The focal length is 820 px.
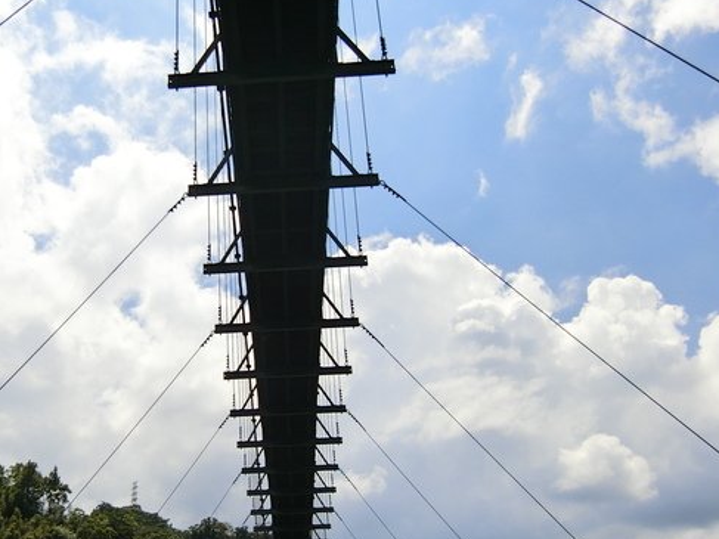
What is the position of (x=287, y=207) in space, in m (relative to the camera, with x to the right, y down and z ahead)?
(-1.13, -0.91, 12.45)

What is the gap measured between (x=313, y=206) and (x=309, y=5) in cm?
363

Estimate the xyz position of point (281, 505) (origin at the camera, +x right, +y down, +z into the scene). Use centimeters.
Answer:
(-231, 687, 2302)

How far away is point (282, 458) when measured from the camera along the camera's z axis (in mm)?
20495

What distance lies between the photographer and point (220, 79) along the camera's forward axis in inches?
377

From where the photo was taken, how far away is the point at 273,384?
17.6 m

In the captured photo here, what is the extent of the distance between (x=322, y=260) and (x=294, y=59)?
4057mm

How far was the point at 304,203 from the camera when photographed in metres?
12.5

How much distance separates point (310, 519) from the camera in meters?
23.9

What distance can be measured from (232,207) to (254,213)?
35 cm

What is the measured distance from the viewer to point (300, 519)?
78.2 feet

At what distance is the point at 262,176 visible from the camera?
11730 mm

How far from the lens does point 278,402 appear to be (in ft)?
59.5

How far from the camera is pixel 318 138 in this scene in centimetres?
1119

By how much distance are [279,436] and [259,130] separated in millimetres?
10059

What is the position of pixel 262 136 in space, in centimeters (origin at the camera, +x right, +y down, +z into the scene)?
(-135, -176, 1116)

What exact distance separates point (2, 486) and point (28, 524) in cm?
796
